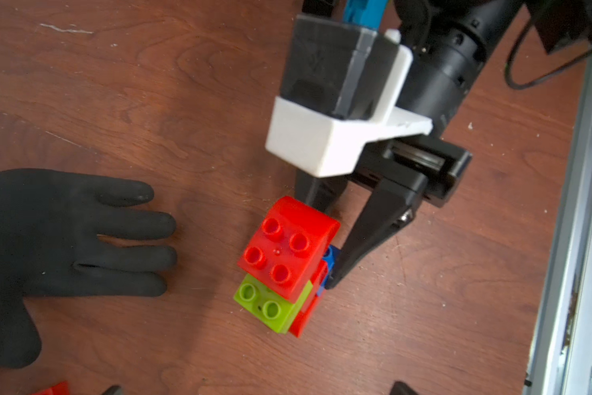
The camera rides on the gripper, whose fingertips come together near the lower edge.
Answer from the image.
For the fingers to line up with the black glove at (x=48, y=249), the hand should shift 0.171 m to the left.
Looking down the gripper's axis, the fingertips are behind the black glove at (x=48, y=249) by 0.128 m.
